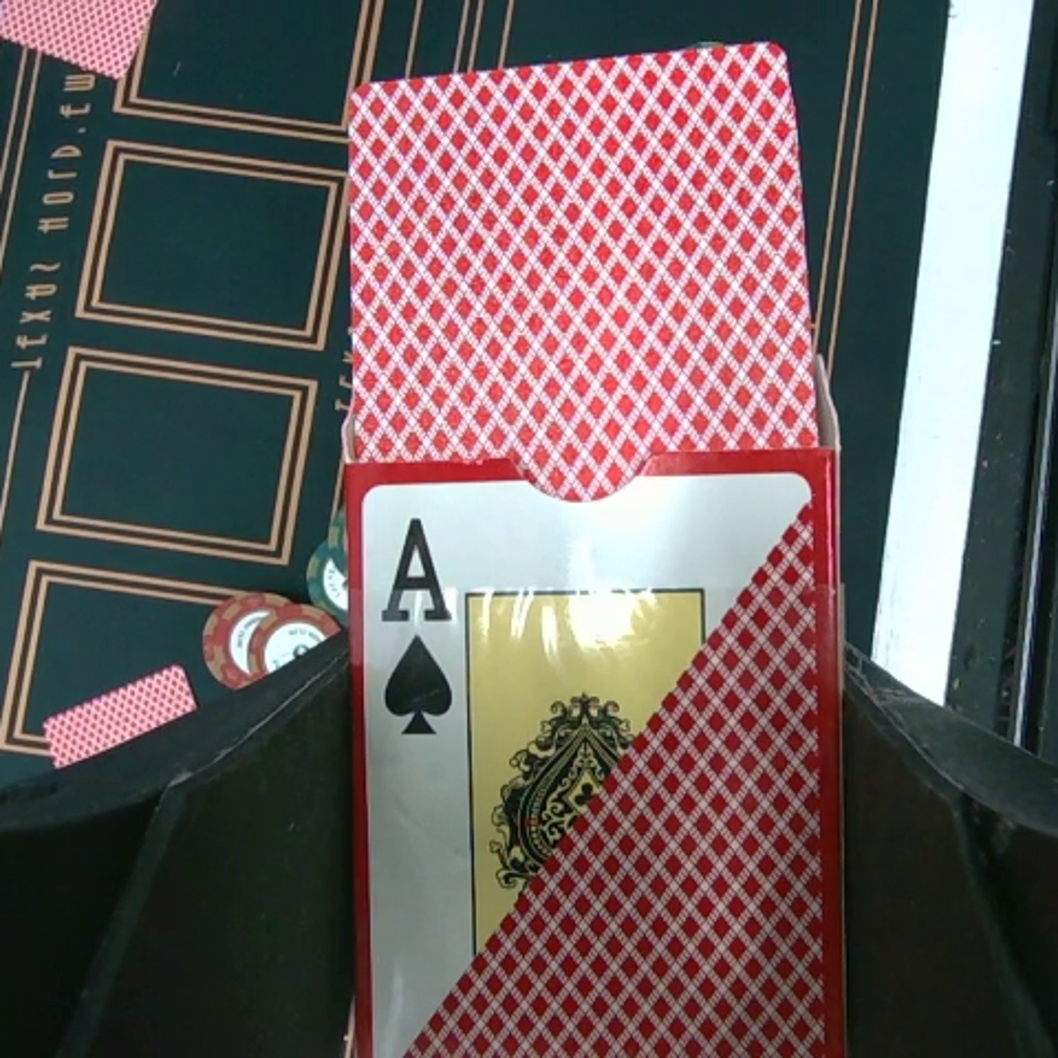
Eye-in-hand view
- Would you say the red-backed card located at (578,236) is wider than 8.9 centimetres? Yes or no?
- no
- What's the distance to the red-backed card located at (578,236) from the camera position? (in centimeters) Roughly is fine. Say it as you would aloud.
- twelve centimetres
